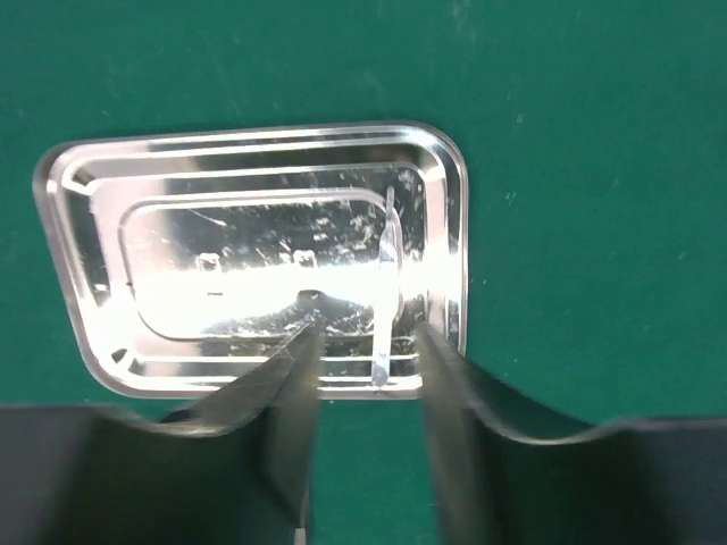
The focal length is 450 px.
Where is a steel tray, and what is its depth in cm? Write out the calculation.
Pixel: (200, 246)
Edges: (59, 274), (466, 257)
Size in pixels = √((466 - 59)² + (274 - 257)²) = 407 px
Actual size ≈ 25.3 cm
Distance from the camera = focal length × actual size / size in pixels = 450 × 25.3 / 407 = 28.0 cm
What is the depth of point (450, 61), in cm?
22.7
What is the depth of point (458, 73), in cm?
22.8
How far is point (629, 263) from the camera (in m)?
0.25
